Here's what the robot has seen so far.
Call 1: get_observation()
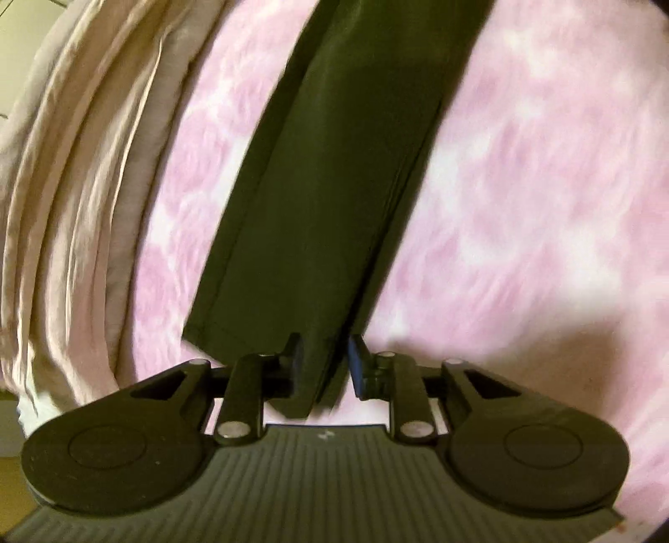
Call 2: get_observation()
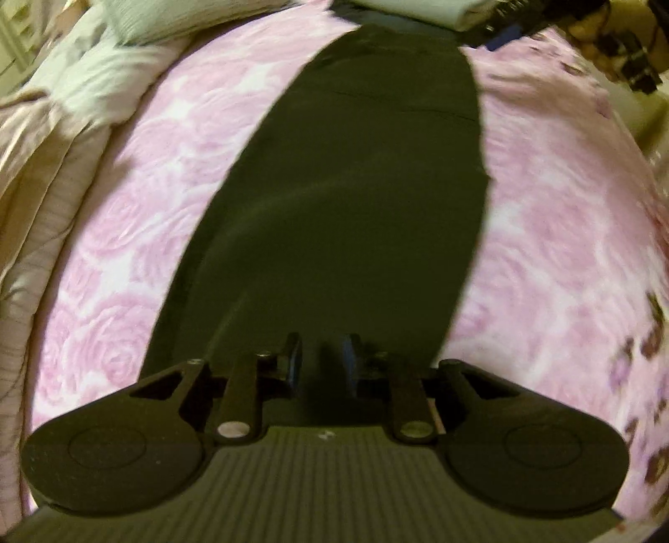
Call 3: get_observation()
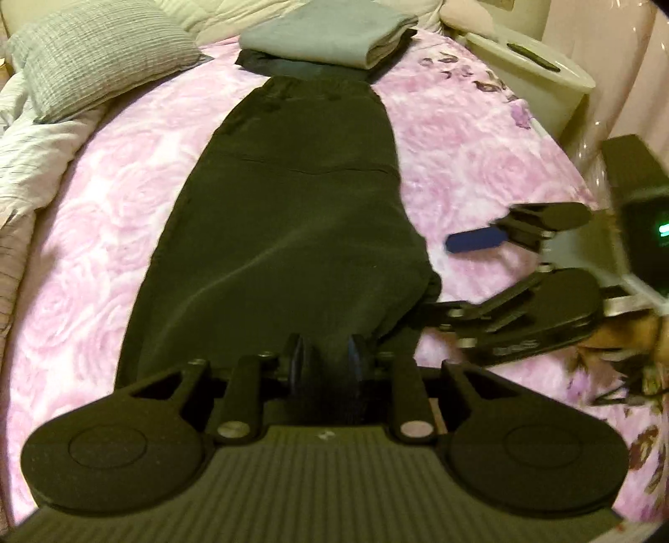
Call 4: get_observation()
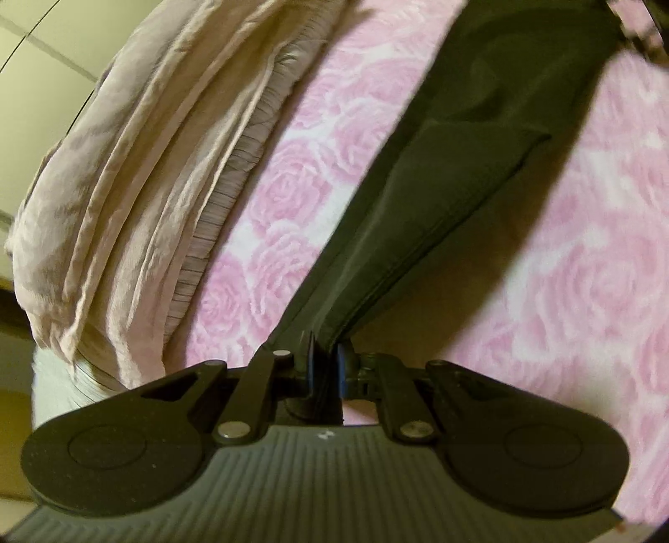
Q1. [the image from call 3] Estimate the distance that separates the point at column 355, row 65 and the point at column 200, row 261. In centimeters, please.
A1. 43.1 cm

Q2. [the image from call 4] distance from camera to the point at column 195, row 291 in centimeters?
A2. 40.2 cm

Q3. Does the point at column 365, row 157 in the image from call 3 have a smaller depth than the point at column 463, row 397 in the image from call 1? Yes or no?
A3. no

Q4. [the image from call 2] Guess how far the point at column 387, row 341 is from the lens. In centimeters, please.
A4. 20.9 cm

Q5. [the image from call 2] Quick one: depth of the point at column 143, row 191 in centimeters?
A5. 32.0 cm

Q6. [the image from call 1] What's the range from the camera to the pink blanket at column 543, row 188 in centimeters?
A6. 14.9 cm

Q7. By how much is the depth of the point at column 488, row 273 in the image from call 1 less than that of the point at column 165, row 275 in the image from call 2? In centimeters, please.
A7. 10.7 cm

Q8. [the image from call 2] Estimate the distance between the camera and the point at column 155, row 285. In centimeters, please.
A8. 26.6 cm

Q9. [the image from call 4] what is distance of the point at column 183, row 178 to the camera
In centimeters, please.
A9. 33.8 cm

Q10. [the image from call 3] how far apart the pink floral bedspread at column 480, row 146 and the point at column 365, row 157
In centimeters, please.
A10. 17.7 cm

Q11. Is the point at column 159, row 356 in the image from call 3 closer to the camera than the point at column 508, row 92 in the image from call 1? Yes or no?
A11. no

